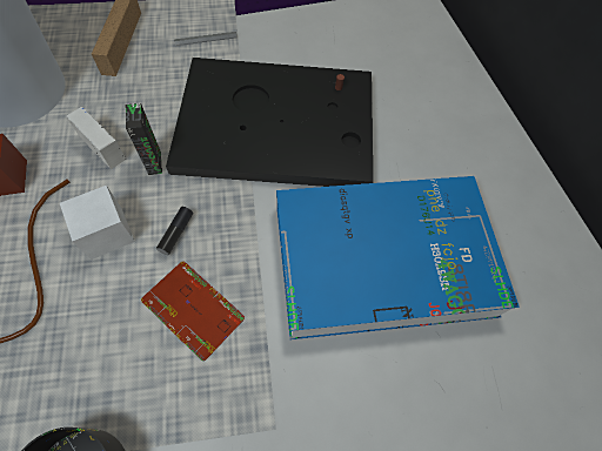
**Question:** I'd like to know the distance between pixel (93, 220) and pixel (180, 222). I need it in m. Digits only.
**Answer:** 0.08

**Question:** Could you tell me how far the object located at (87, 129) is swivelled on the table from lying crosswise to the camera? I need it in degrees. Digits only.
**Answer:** 45

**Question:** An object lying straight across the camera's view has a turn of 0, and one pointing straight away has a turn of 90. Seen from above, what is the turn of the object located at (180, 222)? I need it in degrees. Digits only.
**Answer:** 69

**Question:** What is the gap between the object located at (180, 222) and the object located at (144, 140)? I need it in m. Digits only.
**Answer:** 0.05

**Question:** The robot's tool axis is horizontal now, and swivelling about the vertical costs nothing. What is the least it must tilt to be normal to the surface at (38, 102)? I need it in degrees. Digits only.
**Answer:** 3

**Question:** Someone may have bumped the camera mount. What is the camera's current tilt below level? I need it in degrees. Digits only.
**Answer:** 63

